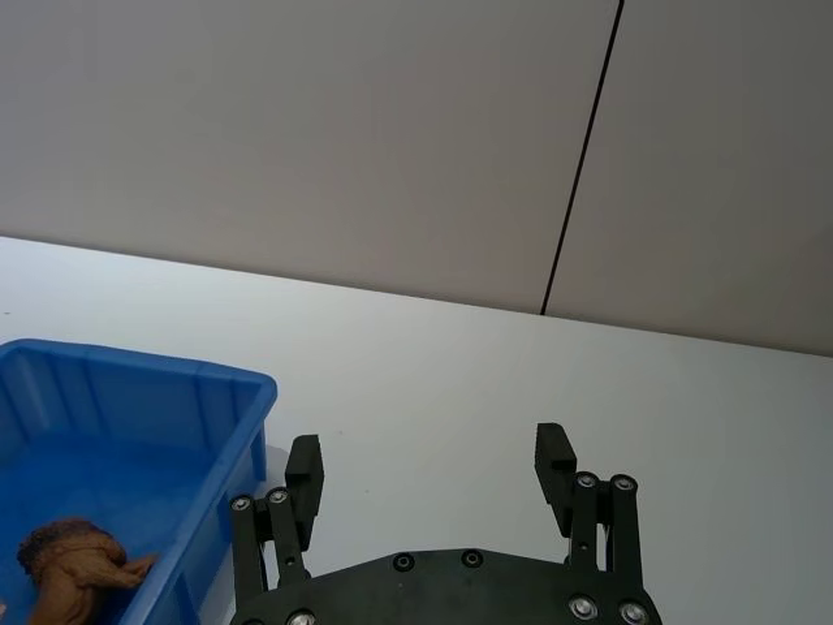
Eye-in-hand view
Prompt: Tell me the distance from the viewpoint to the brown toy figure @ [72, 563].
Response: Roughly 242 millimeters.

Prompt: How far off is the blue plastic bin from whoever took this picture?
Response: Roughly 346 millimeters.

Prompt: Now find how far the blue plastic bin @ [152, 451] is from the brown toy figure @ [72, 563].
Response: Roughly 108 millimeters.

